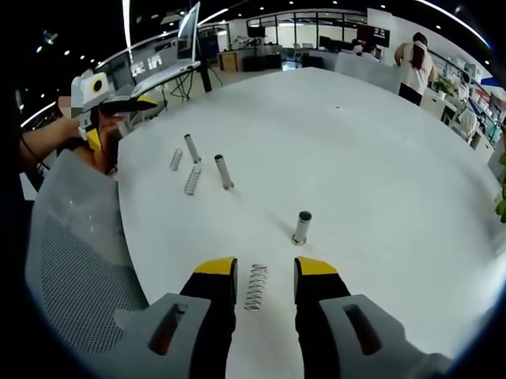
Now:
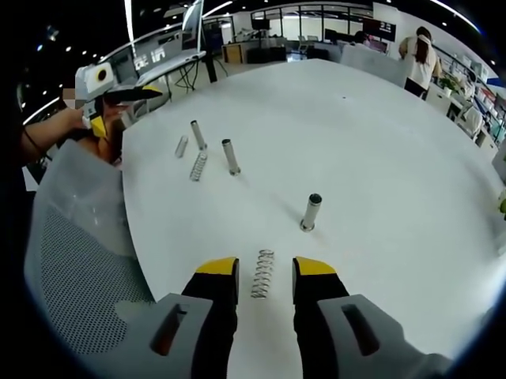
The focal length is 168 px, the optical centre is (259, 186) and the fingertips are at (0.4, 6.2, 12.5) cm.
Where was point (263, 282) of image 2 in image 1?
[256, 294]
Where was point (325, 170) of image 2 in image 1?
[317, 183]
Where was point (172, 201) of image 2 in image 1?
[167, 214]
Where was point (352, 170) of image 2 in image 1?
[345, 181]
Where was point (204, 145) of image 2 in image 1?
[198, 159]
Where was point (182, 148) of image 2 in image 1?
[176, 161]
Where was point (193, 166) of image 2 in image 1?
[187, 180]
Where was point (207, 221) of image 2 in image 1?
[201, 234]
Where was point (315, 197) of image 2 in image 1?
[305, 214]
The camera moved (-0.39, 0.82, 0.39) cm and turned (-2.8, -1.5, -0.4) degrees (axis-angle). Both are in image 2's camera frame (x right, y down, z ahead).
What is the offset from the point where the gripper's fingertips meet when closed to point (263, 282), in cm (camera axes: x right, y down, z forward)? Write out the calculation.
Same point in image 1: (256, 294)
Lens distortion: too large to triangulate
Estimated depth ≈ 15.0 cm
Right of the camera ≈ 0.3 cm
Down from the camera ≈ 9.8 cm
From the fingertips = (right, down, depth) - fingertips = (0.3, 9.8, 15.0) - (0.4, 6.2, 12.5) = (-0.1, 3.6, 2.5) cm
Between the fingers? no
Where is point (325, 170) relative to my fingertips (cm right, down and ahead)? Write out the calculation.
Same point in image 1: (317, 183)
Lens distortion: small
With the camera's turn undone = (317, 183) rotated by (2.8, 1.5, 0.4) degrees = (322, 175)
Parallax in y = 175 - 170 = 5 px, too small to triangulate
Estimated depth ≈ 23.3 cm
Right of the camera ≈ 9.6 cm
Down from the camera ≈ -2.3 cm
From the fingertips = (right, down, depth) - fingertips = (9.6, -2.3, 23.3) - (0.4, 6.2, 12.5) = (9.2, -8.5, 10.8) cm
Between the fingers? no
